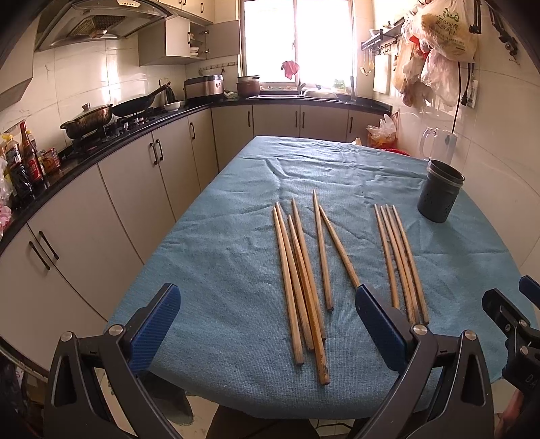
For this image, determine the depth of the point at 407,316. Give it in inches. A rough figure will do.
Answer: Looks like 7 inches.
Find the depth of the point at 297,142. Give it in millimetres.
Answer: About 625 millimetres.
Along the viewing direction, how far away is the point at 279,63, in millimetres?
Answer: I'd estimate 1633 millimetres.
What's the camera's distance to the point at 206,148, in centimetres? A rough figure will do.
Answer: I'd say 155 centimetres.
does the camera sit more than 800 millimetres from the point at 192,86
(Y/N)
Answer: Y
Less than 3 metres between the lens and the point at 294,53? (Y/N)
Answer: Y
